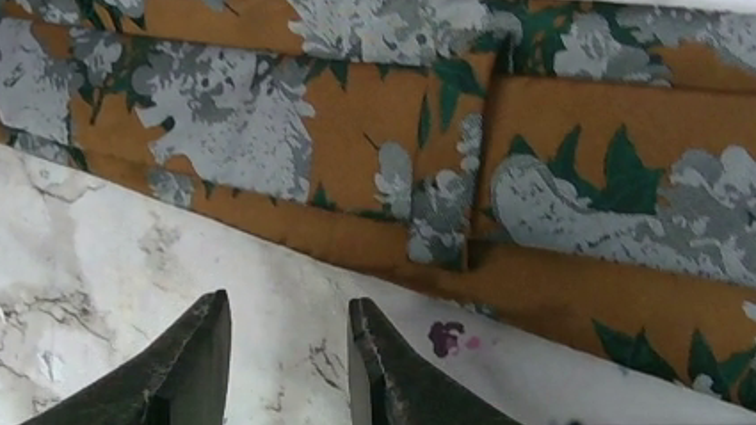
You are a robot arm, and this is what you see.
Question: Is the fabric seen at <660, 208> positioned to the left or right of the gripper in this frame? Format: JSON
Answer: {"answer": "right"}

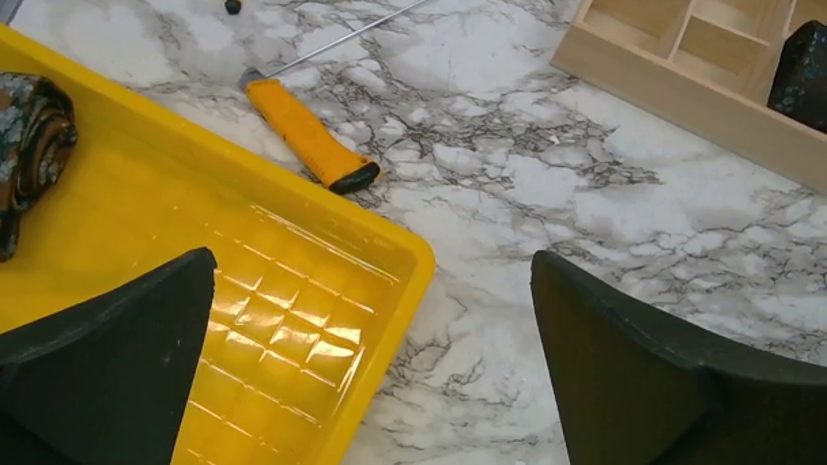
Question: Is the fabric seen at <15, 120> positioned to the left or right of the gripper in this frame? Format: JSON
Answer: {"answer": "left"}

